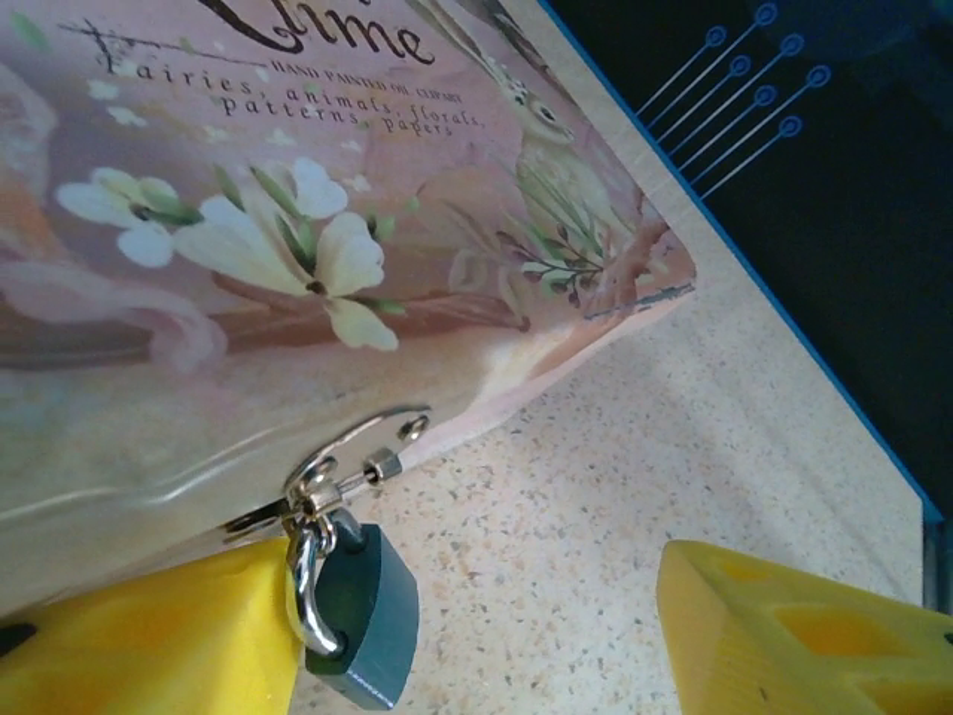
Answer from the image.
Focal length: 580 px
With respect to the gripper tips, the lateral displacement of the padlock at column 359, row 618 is 2 centimetres left.
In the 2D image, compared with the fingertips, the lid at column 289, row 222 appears higher.
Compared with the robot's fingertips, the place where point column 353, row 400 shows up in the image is higher.
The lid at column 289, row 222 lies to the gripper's left.
